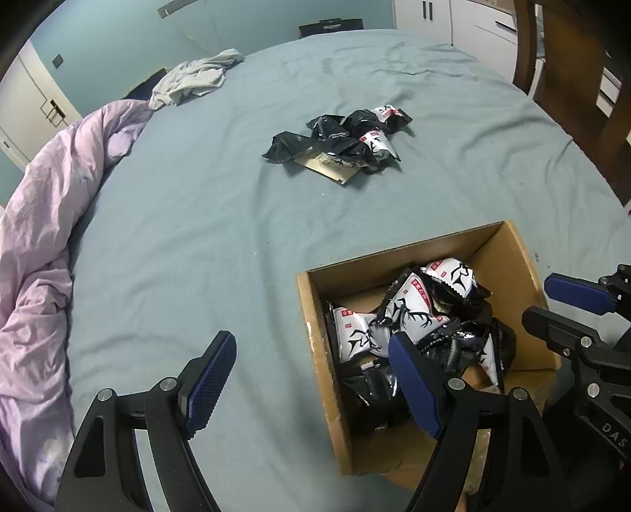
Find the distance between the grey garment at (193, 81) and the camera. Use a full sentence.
The distance between the camera and the grey garment at (193, 81) comes out to 17.9 inches.

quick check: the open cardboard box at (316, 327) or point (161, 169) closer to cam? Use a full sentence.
The open cardboard box at (316, 327) and point (161, 169) differ in depth, and the closer of them is the open cardboard box at (316, 327).

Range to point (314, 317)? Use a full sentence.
The z-distance from the camera to point (314, 317) is 5.4 inches.

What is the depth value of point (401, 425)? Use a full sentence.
Looking through the camera, point (401, 425) is about 6.1 inches away.

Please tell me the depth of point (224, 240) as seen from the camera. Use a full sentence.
The camera is separated from point (224, 240) by 10.3 inches.

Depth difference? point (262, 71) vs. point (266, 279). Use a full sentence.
The extra depth of point (262, 71) over point (266, 279) is 9.4 inches.

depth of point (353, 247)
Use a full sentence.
The depth of point (353, 247) is 9.2 inches.

